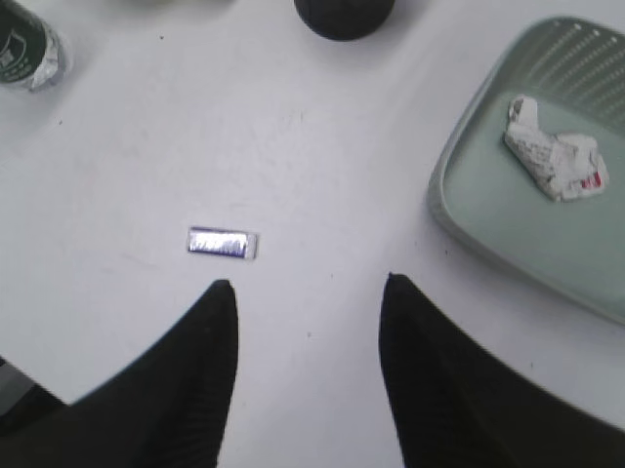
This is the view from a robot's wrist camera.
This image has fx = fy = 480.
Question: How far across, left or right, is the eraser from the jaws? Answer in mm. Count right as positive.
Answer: -61

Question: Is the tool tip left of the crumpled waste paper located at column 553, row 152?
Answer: yes

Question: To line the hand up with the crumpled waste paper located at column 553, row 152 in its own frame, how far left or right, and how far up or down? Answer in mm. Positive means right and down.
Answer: 173, 25

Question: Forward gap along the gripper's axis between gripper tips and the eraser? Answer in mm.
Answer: 224

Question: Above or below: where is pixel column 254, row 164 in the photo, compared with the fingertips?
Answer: above

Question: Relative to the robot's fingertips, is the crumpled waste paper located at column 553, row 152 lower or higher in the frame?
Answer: higher

